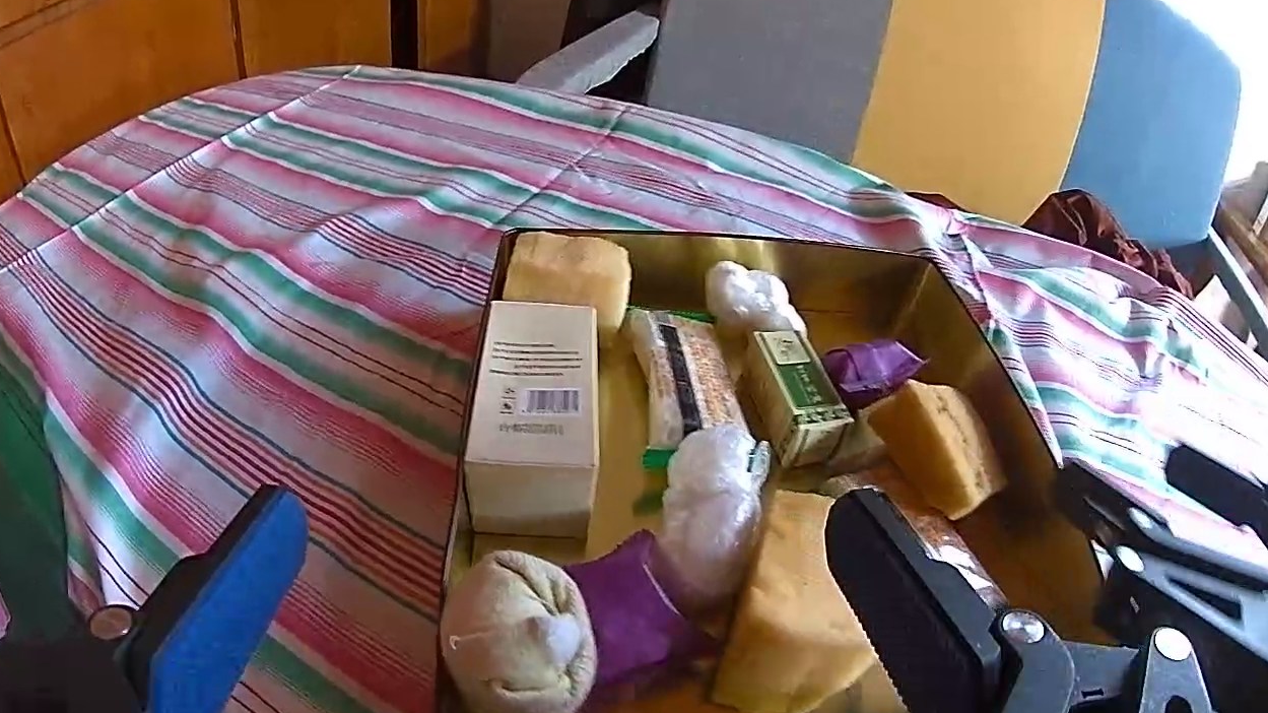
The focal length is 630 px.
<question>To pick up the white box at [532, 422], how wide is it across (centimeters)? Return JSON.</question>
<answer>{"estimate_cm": 5.0}</answer>
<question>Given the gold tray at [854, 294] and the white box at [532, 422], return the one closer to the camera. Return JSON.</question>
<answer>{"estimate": "white box"}</answer>
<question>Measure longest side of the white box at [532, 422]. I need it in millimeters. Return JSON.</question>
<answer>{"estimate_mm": 105}</answer>
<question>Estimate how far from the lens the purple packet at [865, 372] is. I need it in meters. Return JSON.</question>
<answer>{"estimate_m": 0.292}</answer>
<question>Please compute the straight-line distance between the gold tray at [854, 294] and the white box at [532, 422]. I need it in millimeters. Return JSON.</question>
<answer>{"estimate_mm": 246}</answer>
